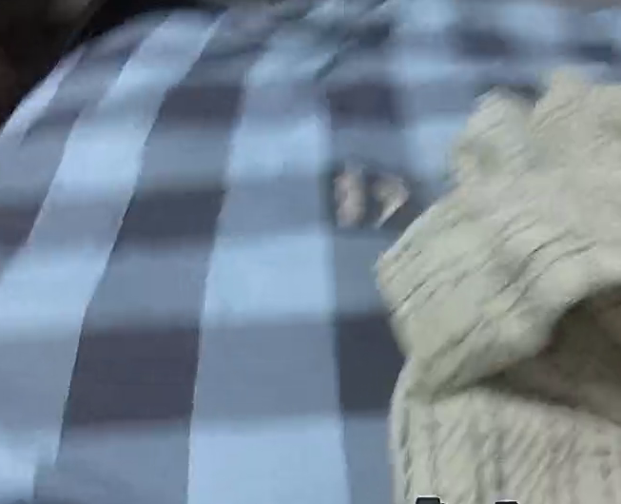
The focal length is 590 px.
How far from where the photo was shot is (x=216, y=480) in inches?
10.61

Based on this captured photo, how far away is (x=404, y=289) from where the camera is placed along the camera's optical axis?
33.4 cm

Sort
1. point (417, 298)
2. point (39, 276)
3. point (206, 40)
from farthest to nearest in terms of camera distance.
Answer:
1. point (206, 40)
2. point (39, 276)
3. point (417, 298)

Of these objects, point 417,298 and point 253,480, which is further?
point 417,298

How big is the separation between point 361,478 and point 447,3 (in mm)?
648

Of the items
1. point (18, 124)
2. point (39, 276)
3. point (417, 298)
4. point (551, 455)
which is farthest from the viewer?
point (18, 124)

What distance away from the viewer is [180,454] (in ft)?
0.922

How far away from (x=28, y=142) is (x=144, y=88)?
0.419 feet

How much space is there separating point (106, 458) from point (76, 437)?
24 mm

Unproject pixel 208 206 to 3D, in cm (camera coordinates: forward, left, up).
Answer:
(42.9, 7.6, 3.4)

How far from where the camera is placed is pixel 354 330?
33.9 centimetres

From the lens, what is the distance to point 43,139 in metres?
0.510

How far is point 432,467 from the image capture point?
25.8 centimetres

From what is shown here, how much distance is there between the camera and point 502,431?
0.877ft

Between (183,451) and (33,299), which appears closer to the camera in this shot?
(183,451)

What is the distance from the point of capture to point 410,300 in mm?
326

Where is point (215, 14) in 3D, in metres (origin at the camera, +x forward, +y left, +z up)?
(0.727, 0.139, 0.312)

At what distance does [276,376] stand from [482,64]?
0.463 meters

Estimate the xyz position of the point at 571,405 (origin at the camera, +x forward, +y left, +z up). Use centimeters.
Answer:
(27.5, -13.4, -7.9)

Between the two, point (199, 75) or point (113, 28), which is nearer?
point (199, 75)

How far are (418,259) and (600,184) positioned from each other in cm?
19.8

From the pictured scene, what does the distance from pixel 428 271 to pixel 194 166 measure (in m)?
0.225

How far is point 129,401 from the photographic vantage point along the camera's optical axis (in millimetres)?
306
